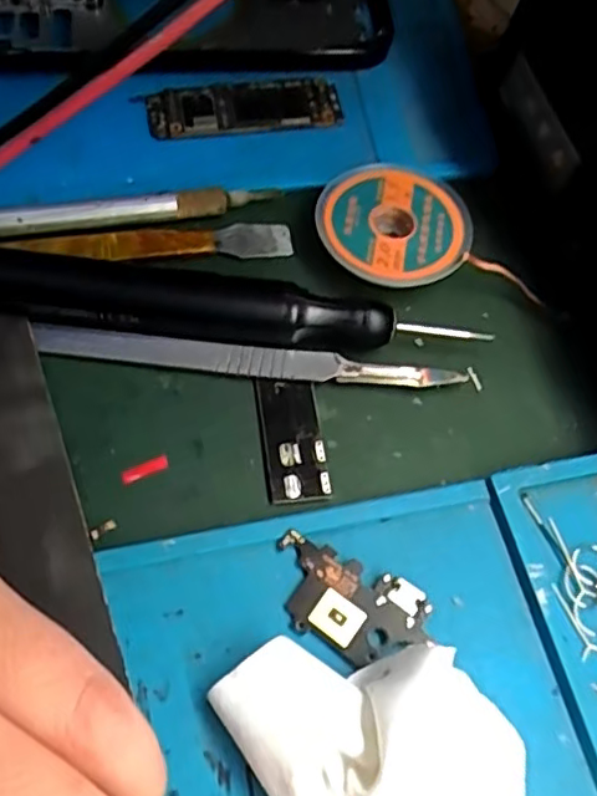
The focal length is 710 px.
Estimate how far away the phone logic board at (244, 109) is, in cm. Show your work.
Endpoints: (146, 115), (339, 99)
Actual span ≈ 6.3 cm
Apparent span = √((339 - 146)² + (115 - 99)²) = 194 px
Depth = focal length · actual span / apparent span = 710 · 6.3 / 194 = 23.1 cm
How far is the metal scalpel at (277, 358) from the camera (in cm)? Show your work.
Endpoints: (33, 339), (467, 382)
Actual span ≈ 12.2 cm
Apparent span = √((467 - 33)² + (382 - 339)²) = 436 px
Depth = focal length · actual span / apparent span = 710 · 12.2 / 436 = 19.9 cm
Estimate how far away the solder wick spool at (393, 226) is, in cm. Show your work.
Endpoints: (315, 226), (472, 226)
Actual span ≈ 4.7 cm
Apparent span = 472 - 315 = 157 px
Depth = focal length · actual span / apparent span = 710 · 4.7 / 157 = 21.3 cm
